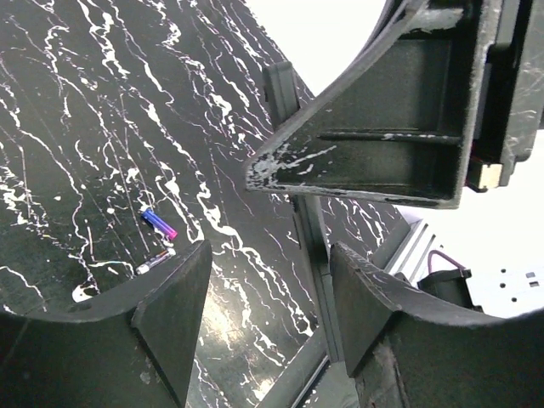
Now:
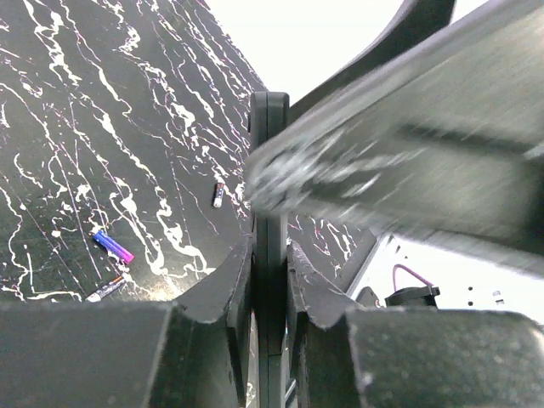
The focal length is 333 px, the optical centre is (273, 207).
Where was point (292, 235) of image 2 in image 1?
[326, 219]
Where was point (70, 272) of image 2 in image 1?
[123, 245]
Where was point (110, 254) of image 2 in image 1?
[156, 230]
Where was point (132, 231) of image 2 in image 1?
[175, 211]
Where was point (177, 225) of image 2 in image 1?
[215, 207]
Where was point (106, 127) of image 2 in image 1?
[152, 116]
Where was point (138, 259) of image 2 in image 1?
[180, 236]
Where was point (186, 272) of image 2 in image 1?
[224, 250]
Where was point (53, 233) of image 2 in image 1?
[108, 210]
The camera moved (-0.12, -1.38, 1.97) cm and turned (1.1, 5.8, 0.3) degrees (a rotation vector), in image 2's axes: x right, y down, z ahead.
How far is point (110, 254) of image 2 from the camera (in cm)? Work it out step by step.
In image 1: (156, 230)
Lens distortion: small
Without the rotation = (156, 230) rotated by (-1.1, -5.8, -0.3) degrees = (117, 238)
Parallax in y = 238 - 254 = -16 px
Pixels from centre = 238 - 207 = 31 px
Depth = (focal length · move down - pixels from centre · move ahead) / parallax = (333 · (-1.38) - 31 · 1.97) / (-16) = (-459.54 - 61.07) / (-16) = -520.61 / (-16) = 32.5 cm
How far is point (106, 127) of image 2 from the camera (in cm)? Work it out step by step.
In image 1: (152, 116)
Lens distortion: small
Without the rotation = (152, 116) rotated by (-1.1, -5.8, -0.3) degrees = (113, 120)
Parallax in x = 113 - 106 = 7 px, too small to triangulate
Estimated depth ≈ 39.6 cm
